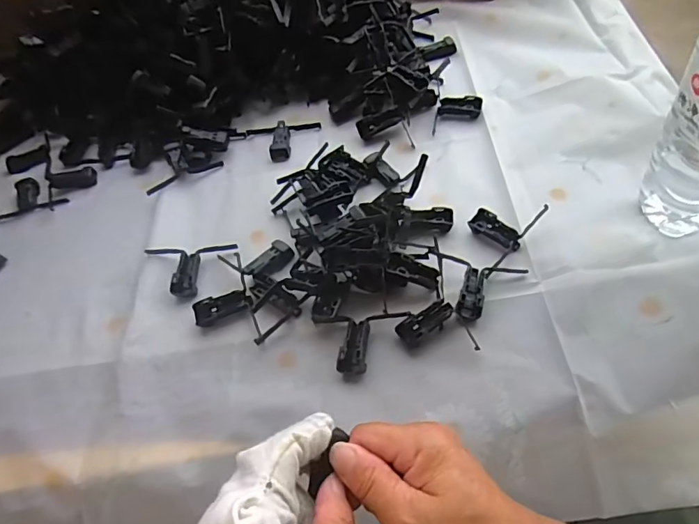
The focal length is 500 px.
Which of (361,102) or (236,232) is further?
(361,102)

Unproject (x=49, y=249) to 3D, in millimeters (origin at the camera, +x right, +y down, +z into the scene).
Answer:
(-297, -13, 516)

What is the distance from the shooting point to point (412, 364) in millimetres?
386

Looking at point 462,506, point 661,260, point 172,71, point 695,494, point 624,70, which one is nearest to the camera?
point 462,506

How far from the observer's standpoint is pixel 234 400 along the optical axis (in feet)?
1.278

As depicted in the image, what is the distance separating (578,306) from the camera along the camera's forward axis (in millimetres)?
382

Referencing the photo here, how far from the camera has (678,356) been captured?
349 millimetres

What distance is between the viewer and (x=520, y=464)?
13.12 inches

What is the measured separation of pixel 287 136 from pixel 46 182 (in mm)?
270

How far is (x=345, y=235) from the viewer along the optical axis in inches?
16.98

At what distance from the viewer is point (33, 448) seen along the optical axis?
1.273 feet

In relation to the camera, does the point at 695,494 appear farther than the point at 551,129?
No

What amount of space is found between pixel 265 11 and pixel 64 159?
0.927ft

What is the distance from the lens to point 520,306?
39.5 centimetres

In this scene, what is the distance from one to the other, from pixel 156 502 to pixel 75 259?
10.14 inches

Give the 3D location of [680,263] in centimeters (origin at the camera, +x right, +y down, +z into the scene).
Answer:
(26.9, 0.1, 38.7)

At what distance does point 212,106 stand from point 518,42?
0.371 meters

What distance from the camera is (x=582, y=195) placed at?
17.61 inches

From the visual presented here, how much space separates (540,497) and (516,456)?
0.029m

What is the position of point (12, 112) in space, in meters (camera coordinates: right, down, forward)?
(-0.415, -0.185, 0.643)

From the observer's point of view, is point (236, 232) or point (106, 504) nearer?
point (106, 504)

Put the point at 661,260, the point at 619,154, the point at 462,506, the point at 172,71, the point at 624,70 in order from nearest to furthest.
the point at 462,506 < the point at 661,260 < the point at 619,154 < the point at 624,70 < the point at 172,71

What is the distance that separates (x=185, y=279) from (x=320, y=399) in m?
0.174
